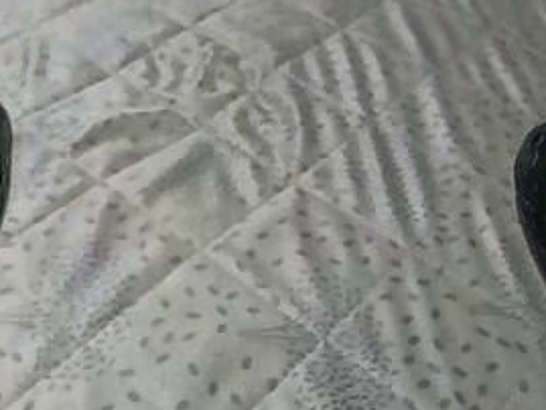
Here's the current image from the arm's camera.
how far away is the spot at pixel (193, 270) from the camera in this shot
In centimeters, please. About 51.4 centimeters.
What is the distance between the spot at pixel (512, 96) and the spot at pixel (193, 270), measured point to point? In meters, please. Somewhere around 0.312 meters.
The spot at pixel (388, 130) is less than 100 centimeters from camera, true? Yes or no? Yes
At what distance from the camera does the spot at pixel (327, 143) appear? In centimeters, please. That's 60.6 centimeters.
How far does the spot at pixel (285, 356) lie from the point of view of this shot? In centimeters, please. It's roughly 47.9 centimeters from the lens.
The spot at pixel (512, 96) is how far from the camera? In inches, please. Roughly 26.3 inches from the viewpoint.
